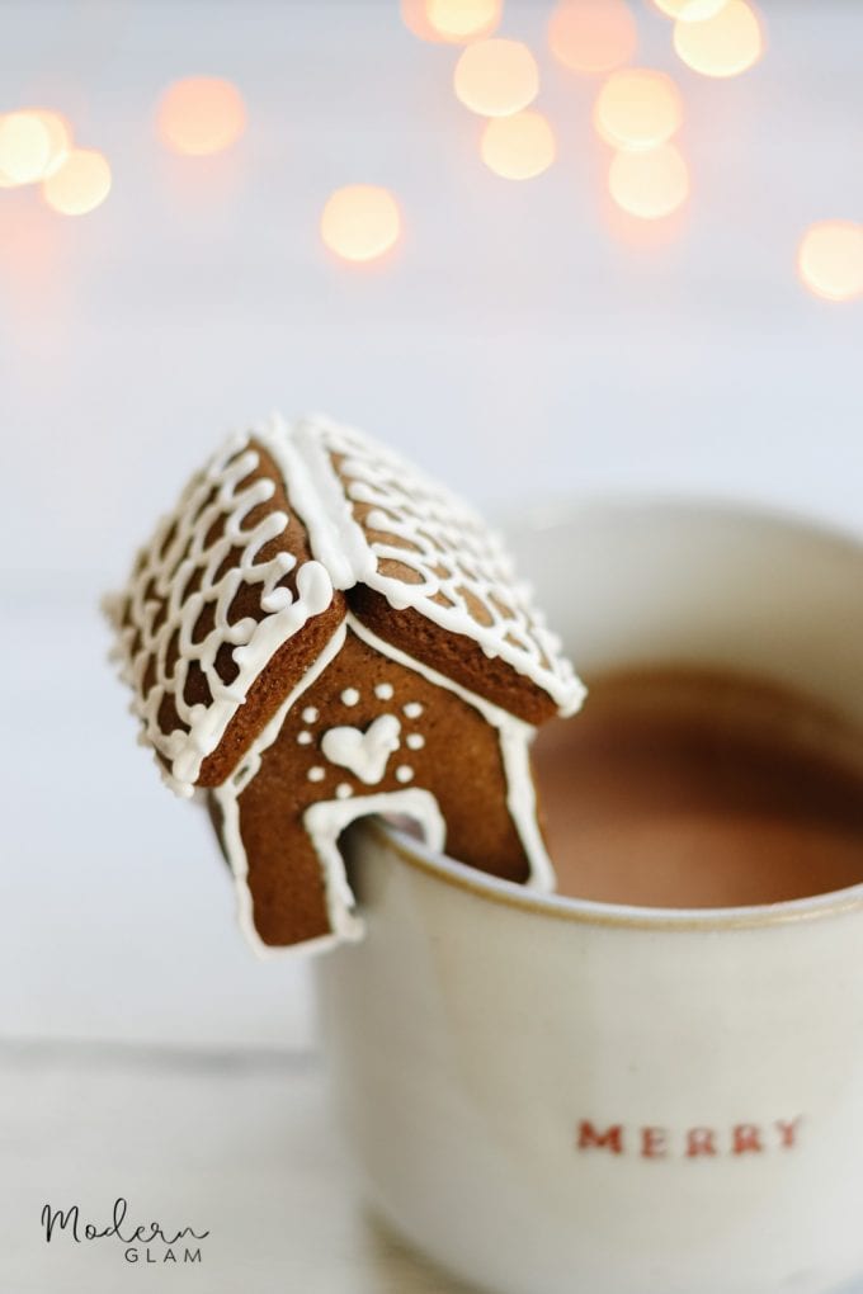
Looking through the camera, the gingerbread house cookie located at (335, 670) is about 29 cm away.
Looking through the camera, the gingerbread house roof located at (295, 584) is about 29 cm away.
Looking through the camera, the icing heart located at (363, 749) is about 29 cm away.
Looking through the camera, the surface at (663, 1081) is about 29 cm away.
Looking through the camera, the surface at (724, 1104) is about 30 cm away.
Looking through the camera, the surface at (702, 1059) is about 29 cm away.
